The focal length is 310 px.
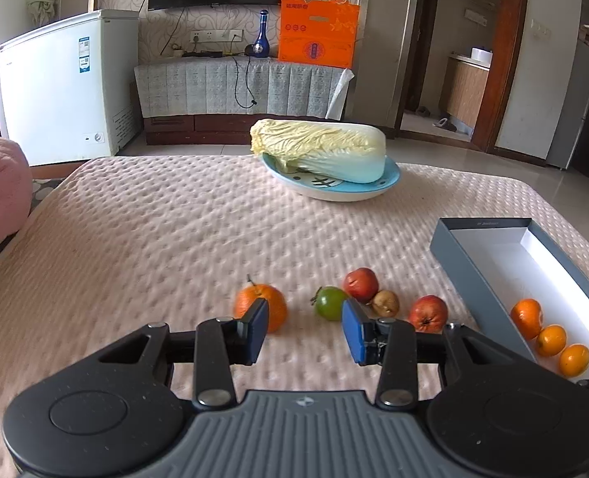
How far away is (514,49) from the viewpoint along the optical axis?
5.413 feet

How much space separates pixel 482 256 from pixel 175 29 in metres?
2.13

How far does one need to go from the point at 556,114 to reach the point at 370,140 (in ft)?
10.15

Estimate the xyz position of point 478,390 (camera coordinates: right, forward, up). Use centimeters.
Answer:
(4.2, 5.6, -3.6)

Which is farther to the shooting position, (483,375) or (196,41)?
(196,41)

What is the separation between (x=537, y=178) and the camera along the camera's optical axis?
6.784ft

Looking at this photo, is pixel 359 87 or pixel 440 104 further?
pixel 440 104

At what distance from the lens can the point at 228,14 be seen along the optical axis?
1.56 m

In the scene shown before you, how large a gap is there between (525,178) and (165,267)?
2.74 m

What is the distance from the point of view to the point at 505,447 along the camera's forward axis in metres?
0.04

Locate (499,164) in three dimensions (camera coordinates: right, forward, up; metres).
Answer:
(1.733, 2.143, 0.628)

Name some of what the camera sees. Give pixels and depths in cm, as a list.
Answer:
- wood-framed doorway [464,57]: 248.3 cm
- white chest freezer [67,86]: 115.8 cm
- cloth-draped low cabinet [241,86]: 150.1 cm

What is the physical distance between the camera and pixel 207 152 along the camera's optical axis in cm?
161.6

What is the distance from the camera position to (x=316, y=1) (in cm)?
121.6

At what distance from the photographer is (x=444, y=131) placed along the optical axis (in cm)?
259.8

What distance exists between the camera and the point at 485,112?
7.166ft

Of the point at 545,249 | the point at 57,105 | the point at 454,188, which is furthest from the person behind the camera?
the point at 57,105

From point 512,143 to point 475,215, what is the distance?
2630mm
